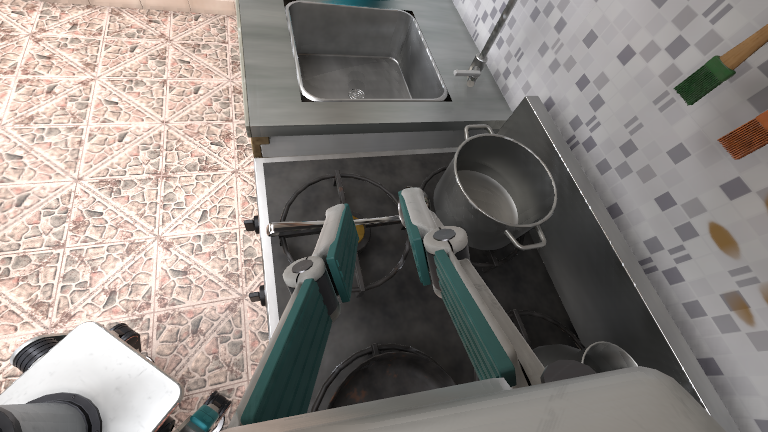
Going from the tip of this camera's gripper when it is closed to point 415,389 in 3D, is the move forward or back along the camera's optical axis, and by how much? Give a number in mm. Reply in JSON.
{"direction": "forward", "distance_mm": 353}

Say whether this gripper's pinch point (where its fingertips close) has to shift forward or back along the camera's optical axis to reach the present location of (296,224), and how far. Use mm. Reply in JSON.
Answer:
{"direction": "forward", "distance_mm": 421}

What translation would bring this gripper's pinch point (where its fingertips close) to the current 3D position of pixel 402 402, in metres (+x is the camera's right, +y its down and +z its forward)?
(0.006, 0.025, -0.116)

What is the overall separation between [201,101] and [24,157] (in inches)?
31.08

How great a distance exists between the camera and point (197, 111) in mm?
1778

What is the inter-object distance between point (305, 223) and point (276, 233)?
56 millimetres

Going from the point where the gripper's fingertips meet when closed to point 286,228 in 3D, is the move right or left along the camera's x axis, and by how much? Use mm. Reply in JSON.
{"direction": "left", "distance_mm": 173}

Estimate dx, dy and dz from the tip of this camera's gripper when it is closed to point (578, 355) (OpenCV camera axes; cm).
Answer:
(28.9, 19.8, 30.5)

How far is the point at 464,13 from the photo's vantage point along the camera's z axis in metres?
1.074

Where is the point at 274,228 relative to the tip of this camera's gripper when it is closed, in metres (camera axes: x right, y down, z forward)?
(-0.192, 0.015, 0.403)

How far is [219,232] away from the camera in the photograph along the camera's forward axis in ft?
4.904

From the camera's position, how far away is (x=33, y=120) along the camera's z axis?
1545 millimetres

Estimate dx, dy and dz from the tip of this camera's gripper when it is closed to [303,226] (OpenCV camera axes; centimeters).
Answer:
(-14.5, 1.2, 42.4)

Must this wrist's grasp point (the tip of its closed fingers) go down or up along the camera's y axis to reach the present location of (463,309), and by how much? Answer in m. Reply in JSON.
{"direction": "down", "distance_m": 0.019}

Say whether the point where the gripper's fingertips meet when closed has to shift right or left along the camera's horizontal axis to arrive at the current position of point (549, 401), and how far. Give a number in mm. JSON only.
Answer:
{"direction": "right", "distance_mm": 26}

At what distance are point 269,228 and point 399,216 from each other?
0.840 feet

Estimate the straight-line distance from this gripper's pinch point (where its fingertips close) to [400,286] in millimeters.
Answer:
507

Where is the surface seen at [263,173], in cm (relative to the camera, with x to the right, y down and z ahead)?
(-26.5, -9.3, 71.3)

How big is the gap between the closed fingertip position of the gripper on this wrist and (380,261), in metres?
0.510

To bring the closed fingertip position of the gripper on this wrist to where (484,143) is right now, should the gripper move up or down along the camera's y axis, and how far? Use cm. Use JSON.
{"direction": "up", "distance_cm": 16.0}
